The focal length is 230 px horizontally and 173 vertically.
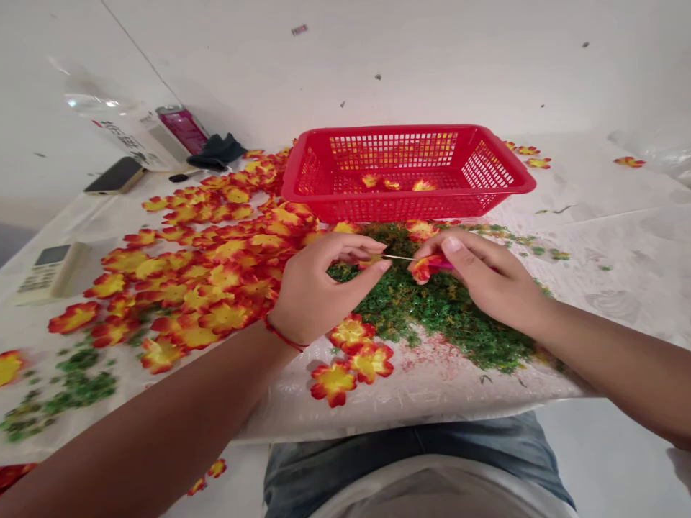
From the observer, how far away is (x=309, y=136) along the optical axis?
403mm

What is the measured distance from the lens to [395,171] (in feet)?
1.480

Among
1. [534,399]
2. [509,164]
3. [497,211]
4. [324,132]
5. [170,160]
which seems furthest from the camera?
[170,160]

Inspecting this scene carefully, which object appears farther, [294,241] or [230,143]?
[230,143]

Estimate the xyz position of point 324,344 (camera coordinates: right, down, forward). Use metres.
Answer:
(-0.023, 0.133, 0.271)

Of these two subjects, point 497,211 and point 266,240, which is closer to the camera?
point 266,240

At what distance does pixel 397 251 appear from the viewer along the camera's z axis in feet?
1.045

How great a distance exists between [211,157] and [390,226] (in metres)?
0.427

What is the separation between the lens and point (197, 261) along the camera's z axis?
1.181 ft

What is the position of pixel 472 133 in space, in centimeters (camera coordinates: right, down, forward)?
(23.5, -30.9, 38.6)

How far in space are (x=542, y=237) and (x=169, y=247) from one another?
0.599 m

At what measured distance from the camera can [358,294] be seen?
0.699 feet

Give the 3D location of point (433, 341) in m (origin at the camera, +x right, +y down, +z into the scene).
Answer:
(0.104, 0.131, 0.256)

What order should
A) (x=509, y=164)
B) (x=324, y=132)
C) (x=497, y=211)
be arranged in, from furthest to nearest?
1. (x=324, y=132)
2. (x=497, y=211)
3. (x=509, y=164)

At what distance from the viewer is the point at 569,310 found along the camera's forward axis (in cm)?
18.0

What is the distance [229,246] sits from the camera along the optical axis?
1.053 ft

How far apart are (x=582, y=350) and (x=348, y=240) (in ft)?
0.790

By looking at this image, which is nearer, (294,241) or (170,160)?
(294,241)

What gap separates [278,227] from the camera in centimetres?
34.8

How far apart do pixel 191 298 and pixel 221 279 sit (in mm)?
57

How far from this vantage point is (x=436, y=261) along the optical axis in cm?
19.8

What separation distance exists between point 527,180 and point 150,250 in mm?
582

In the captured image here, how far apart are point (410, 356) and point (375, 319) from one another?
0.220 ft
